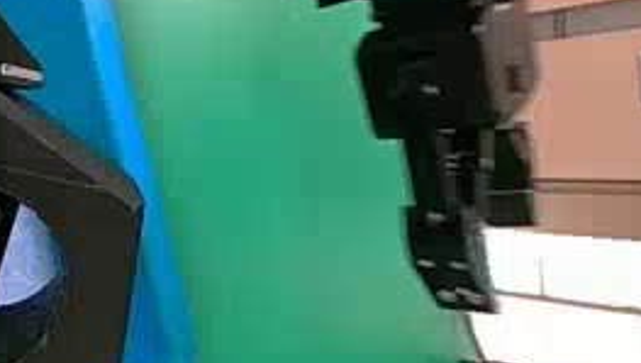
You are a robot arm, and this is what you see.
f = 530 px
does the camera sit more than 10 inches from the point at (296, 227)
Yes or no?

yes

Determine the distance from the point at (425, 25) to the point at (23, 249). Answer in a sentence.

distance from the point at (425, 25) to the point at (23, 249) is roughly 10.8 inches

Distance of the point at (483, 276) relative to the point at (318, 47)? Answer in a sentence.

The direct distance between the point at (318, 47) and the point at (483, 276) works out to 17.0 inches.

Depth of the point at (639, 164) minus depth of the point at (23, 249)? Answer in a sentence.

Depth-wise, the point at (639, 164) exceeds the point at (23, 249) by 67.7 inches.

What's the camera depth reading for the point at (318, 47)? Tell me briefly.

The point at (318, 47) sits 23.8 inches from the camera.

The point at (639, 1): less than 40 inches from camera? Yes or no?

no

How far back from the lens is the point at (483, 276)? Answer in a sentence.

Along the camera's viewing axis, the point at (483, 276) is 8.9 inches out.

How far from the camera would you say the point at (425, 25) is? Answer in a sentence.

Along the camera's viewing axis, the point at (425, 25) is 8.4 inches out.

